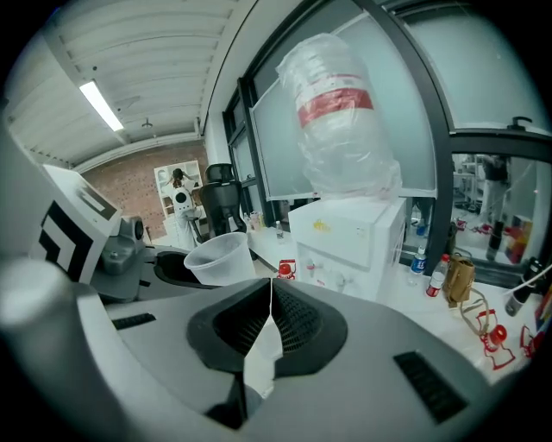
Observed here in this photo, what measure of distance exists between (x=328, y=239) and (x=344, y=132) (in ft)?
0.820

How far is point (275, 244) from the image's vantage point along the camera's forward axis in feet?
4.053

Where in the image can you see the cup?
(220, 255)

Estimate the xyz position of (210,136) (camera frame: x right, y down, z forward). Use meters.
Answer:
(-1.250, -1.566, 2.138)

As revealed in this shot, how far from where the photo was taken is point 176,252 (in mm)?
125

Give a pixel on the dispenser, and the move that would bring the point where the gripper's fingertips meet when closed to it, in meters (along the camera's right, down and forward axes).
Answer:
[349, 242], offset (0.165, -0.001, 0.147)

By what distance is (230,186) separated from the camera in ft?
4.152

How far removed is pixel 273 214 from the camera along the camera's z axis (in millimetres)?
1761

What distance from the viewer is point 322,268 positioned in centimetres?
36.2

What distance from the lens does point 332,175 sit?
302 millimetres

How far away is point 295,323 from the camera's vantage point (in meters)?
0.074

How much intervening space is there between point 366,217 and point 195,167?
3312 mm

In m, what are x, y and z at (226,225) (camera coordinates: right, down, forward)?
(-0.511, 0.083, 1.307)

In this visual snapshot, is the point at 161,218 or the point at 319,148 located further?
the point at 161,218

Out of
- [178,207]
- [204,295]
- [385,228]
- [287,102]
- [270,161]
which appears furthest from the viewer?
[178,207]

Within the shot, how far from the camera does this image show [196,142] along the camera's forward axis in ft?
8.580

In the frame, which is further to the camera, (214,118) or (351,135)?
(214,118)

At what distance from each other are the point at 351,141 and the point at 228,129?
261.5 centimetres

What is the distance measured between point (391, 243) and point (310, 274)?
25.1 cm
